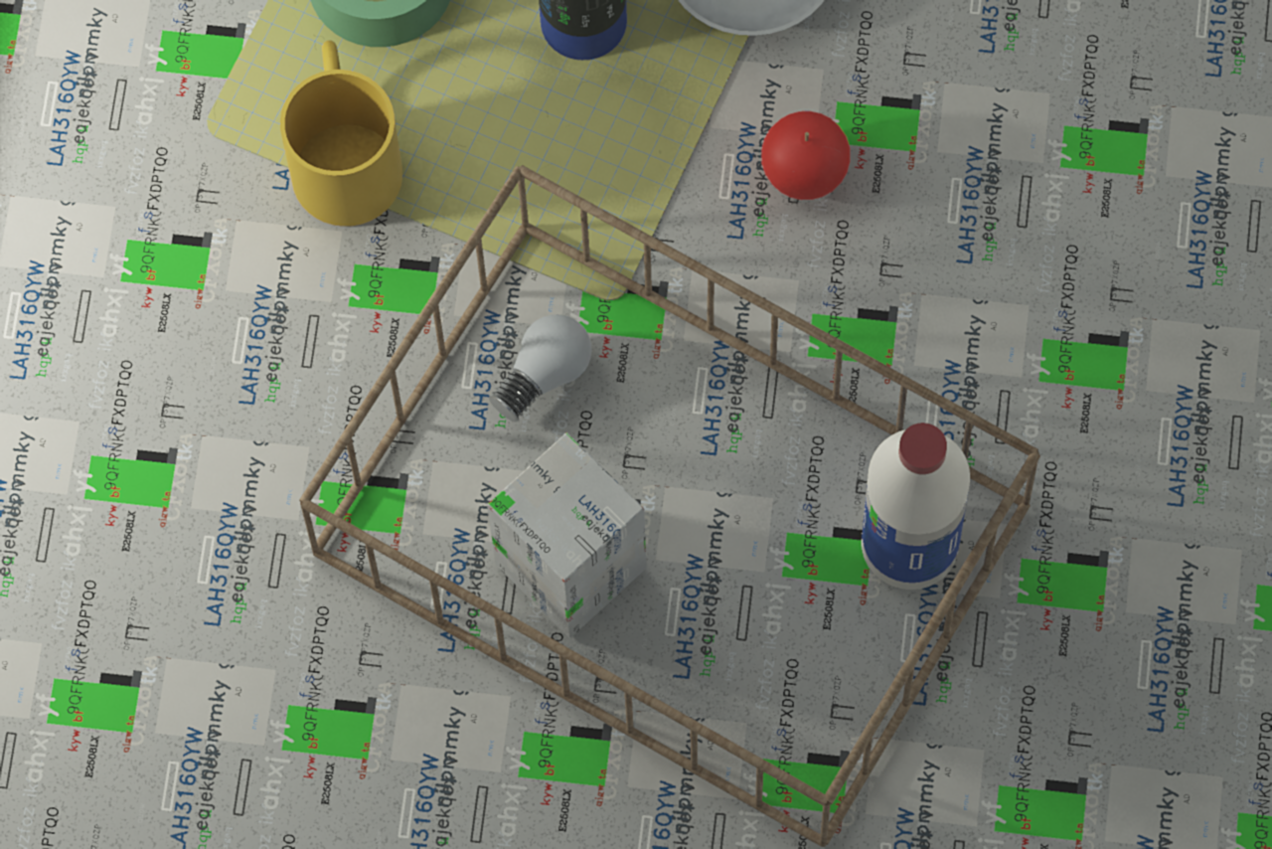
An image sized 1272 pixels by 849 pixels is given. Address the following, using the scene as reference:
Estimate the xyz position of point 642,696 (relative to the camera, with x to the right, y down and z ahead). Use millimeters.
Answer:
(4, 172, 3023)

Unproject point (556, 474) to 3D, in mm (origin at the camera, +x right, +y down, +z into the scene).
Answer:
(-51, 32, 3053)

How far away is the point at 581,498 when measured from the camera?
304.8cm

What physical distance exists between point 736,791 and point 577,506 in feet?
0.727

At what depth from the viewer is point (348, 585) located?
124.72 inches

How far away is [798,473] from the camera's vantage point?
318.9 centimetres

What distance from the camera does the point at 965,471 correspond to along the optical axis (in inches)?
119.36

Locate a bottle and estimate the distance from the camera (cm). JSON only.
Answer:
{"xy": [914, 507], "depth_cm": 301.7}

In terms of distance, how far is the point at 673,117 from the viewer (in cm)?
327.2

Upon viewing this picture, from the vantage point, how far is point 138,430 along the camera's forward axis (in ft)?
10.517

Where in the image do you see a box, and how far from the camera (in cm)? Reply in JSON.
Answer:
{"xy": [567, 535], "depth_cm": 304.0}

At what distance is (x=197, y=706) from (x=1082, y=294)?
25.83 inches

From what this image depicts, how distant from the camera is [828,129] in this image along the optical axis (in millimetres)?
3215

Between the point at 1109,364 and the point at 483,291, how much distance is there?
1.392 feet

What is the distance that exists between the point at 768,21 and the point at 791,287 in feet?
0.629

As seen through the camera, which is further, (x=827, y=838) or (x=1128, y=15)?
(x=1128, y=15)

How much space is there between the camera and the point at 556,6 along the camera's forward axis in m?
3.214
